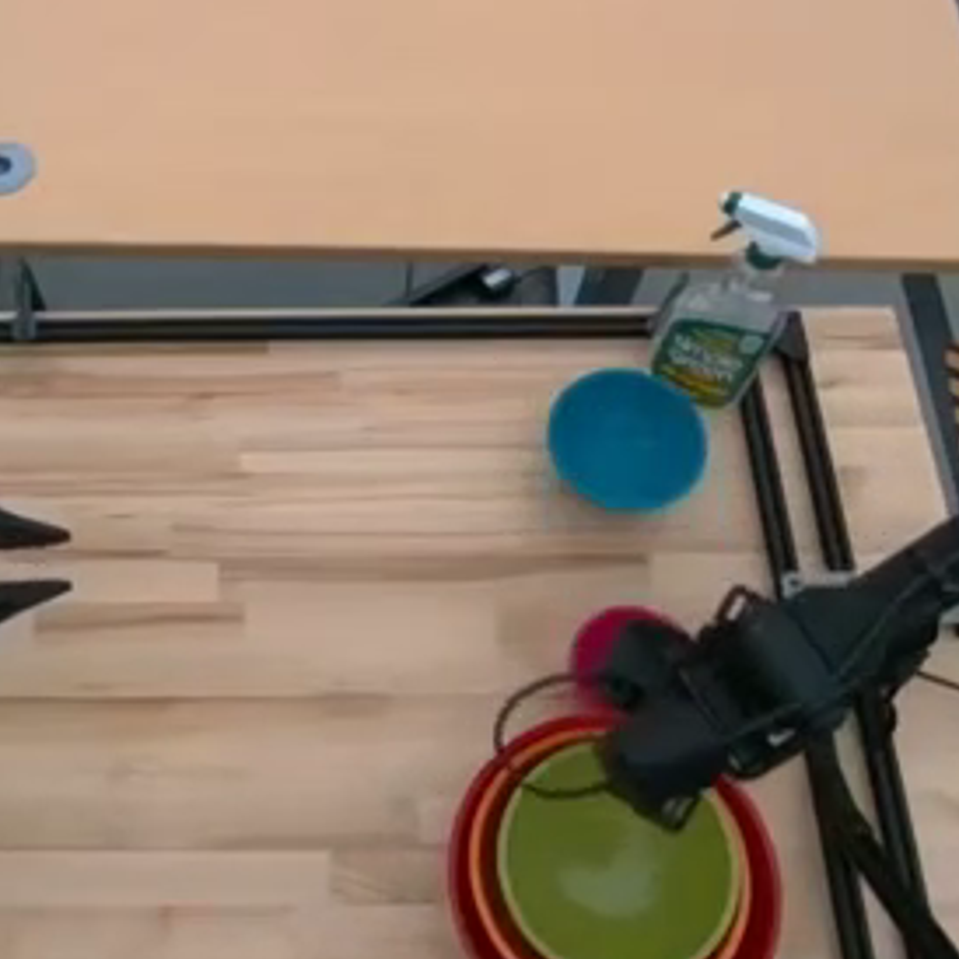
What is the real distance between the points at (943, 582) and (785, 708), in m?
0.116
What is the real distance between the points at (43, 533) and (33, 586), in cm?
4.7
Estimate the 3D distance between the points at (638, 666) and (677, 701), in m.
0.088
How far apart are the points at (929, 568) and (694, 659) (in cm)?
13.9
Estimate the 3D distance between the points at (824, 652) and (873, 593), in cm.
4.8
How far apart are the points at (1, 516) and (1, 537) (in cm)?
2.4
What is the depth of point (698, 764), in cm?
67.1
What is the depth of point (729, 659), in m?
0.639
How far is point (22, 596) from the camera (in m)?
0.785
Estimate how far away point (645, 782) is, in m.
0.666
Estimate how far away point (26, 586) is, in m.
0.790
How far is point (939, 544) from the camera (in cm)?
63.3
